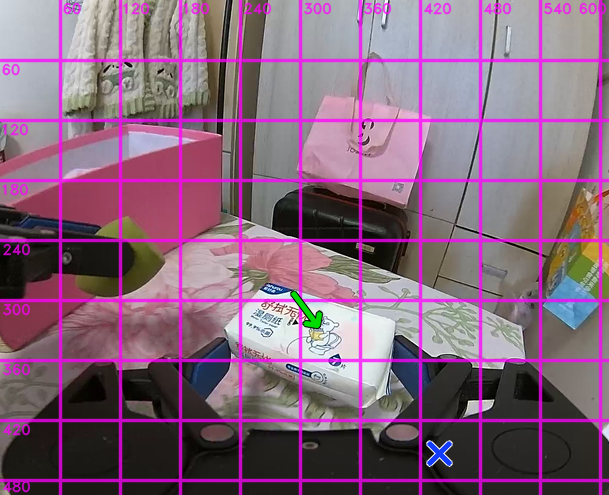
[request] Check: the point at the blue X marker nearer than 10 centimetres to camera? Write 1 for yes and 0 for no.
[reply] 1
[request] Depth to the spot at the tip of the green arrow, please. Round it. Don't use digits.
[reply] thirteen centimetres
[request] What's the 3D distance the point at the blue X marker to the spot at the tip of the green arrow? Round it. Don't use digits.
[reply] nine centimetres
